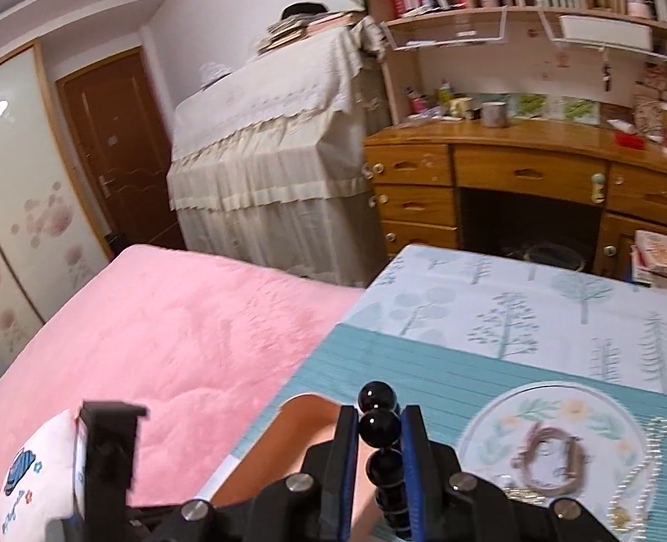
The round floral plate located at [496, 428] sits 27.7 cm from the camera.
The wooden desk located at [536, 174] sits 87.7 cm from the camera.
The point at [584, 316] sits 35.3 cm from the camera.
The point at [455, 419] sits 30.2 cm from the camera.
